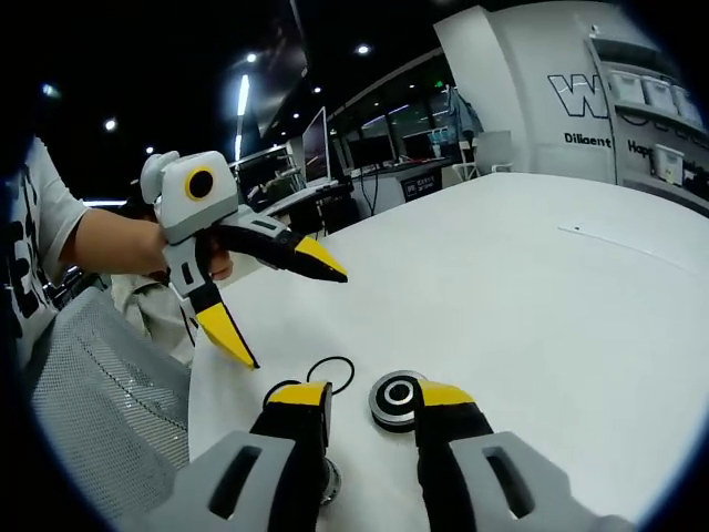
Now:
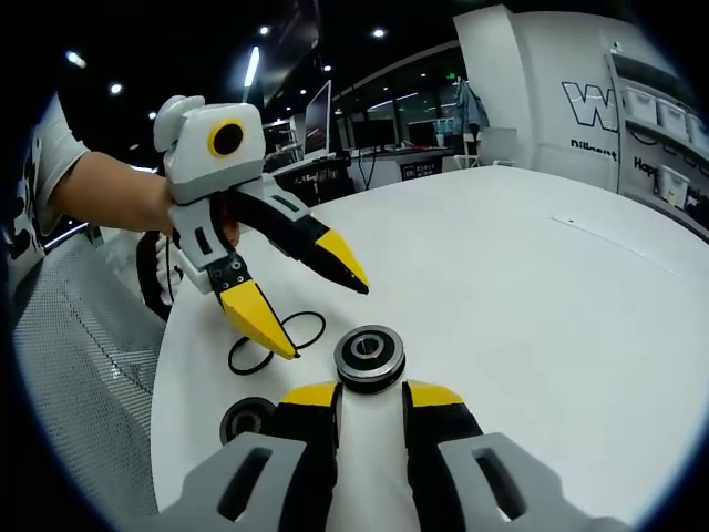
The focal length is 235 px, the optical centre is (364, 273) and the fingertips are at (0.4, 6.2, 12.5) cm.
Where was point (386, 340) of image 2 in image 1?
[414, 384]
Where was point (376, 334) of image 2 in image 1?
[406, 379]
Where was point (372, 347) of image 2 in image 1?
[404, 393]
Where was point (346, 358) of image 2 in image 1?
[380, 404]
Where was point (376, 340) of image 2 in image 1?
[406, 386]
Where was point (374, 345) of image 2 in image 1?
[406, 391]
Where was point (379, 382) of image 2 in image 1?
[409, 425]
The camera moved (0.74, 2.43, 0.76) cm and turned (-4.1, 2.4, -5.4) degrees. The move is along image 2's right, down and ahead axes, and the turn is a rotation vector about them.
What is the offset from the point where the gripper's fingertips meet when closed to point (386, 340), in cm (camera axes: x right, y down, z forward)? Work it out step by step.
Match in image 1: (414, 384)
Lens distortion: too large to triangulate
Estimated depth ~ 13.6 cm
Right of the camera = (x - centre x) * depth / focal length = (386 - 364) * 13.6 / 235 = 1.3 cm
Down from the camera = (y - centre y) * depth / focal length = (340 - 273) * 13.6 / 235 = 3.9 cm
Offset = (right, down, depth) - fingertips = (1.3, 3.9, 13.6) - (0.4, 6.2, 12.5) = (0.9, -2.3, 1.1) cm
Between the fingers? no
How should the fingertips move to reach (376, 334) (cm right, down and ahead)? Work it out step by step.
Match in image 1: (406, 379)
Lens distortion: too large to triangulate
Estimated depth ~ 14.3 cm
Right of the camera = (x - centre x) * depth / focal length = (376 - 364) * 14.3 / 235 = 0.7 cm
Down from the camera = (y - centre y) * depth / focal length = (334 - 273) * 14.3 / 235 = 3.7 cm
Offset = (right, down, depth) - fingertips = (0.7, 3.7, 14.3) - (0.4, 6.2, 12.5) = (0.3, -2.5, 1.8) cm
Between the fingers? no
